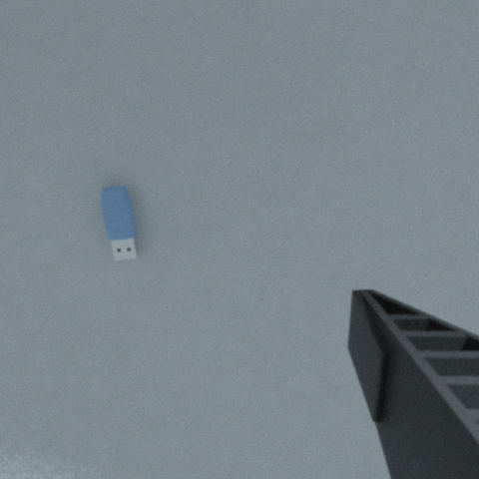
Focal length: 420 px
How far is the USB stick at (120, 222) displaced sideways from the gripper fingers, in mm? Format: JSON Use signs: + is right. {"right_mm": -44}
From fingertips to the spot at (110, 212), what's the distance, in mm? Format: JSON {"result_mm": 120}
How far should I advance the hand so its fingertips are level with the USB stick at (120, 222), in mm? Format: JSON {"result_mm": 110}
